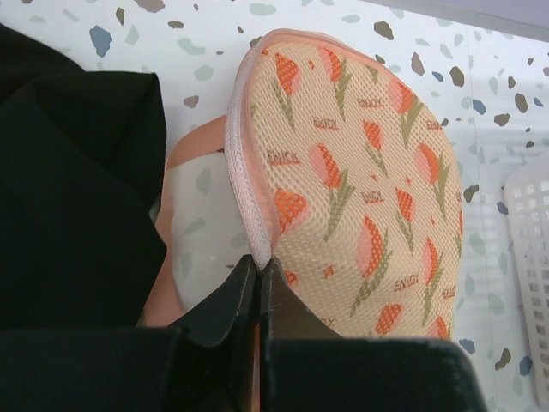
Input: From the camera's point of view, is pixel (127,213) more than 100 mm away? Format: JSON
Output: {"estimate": true}
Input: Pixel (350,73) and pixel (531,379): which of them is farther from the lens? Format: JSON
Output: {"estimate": "pixel (531,379)"}
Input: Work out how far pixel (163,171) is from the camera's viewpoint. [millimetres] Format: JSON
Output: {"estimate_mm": 197}
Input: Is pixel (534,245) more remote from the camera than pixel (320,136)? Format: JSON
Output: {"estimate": true}
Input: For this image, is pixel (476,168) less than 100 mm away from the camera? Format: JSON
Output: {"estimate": false}
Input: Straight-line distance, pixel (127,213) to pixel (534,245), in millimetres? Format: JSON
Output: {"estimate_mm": 281}
